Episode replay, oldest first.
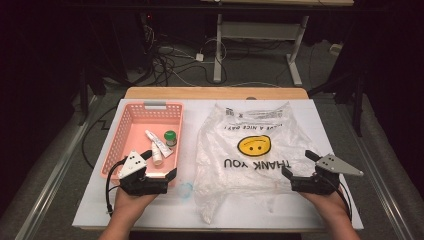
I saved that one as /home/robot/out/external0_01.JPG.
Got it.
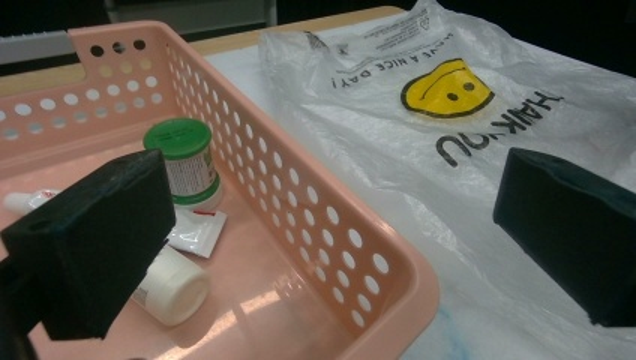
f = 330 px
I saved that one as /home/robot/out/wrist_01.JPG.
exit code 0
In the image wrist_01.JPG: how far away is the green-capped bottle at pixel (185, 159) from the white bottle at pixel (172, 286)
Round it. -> 7 cm
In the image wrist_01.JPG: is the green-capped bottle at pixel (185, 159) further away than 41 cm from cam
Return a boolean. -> false
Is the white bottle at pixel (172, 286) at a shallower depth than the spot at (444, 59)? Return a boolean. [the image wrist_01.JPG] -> true
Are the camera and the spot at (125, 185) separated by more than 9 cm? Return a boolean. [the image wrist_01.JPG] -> false
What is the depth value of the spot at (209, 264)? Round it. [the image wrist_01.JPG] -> 20 cm
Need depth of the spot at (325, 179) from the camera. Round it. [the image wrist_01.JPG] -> 14 cm
